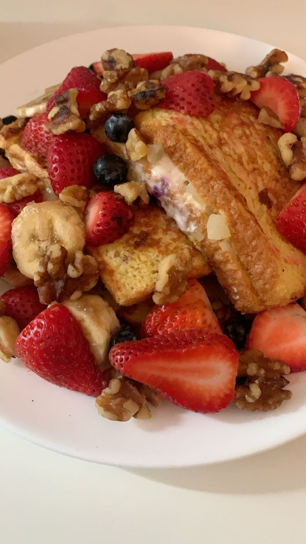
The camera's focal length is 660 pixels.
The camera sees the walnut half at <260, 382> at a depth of 251mm.
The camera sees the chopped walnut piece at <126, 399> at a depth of 247mm.
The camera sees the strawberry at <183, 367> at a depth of 244mm.
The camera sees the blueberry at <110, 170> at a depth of 276mm.
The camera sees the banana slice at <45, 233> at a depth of 270mm.
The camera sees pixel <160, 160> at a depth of 273mm.
